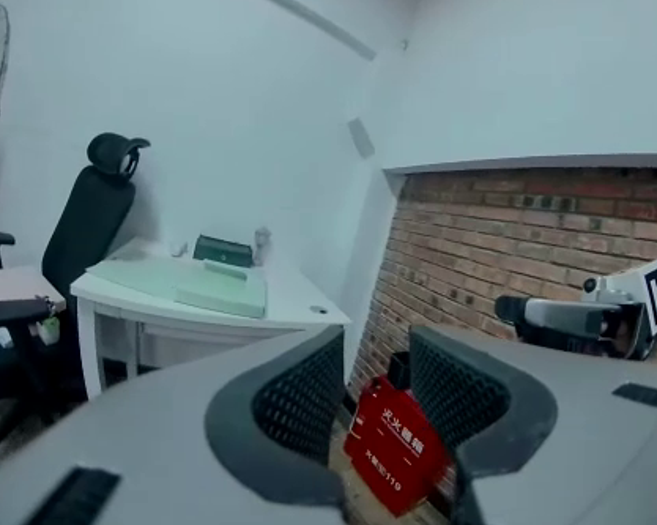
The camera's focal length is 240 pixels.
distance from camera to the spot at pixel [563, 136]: 41 cm
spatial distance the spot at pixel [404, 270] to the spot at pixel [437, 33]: 140 cm
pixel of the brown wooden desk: Brown wooden desk not visible
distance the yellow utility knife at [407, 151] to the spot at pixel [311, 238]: Not found
